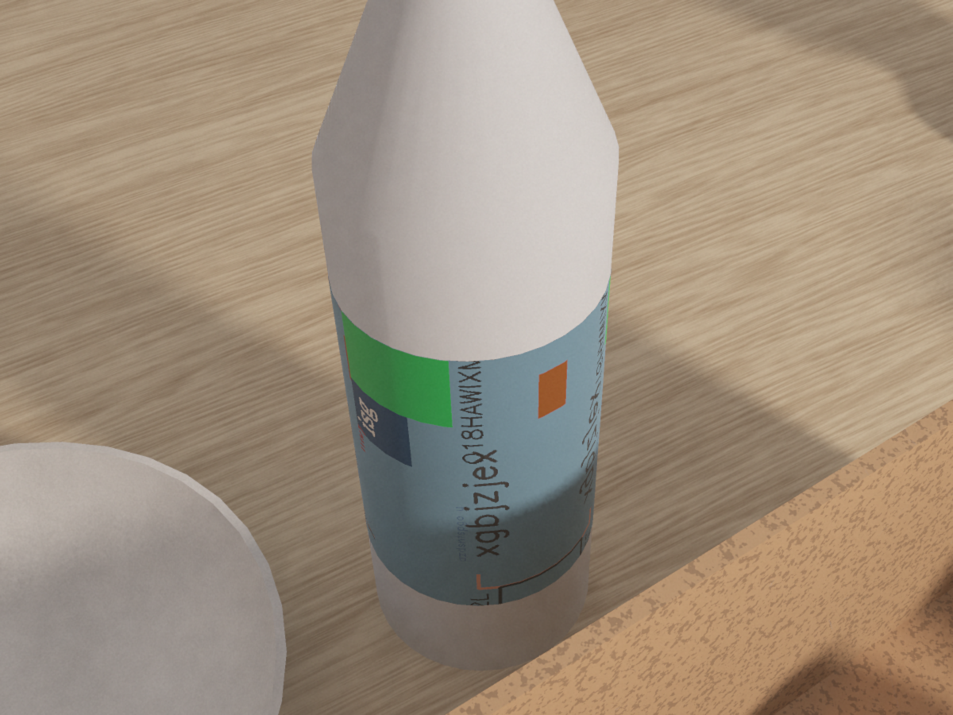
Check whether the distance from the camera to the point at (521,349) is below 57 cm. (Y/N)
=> Y
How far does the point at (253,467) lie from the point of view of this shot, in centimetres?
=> approx. 46.6 cm
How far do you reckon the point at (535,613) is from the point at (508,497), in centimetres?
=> approx. 6.6 cm
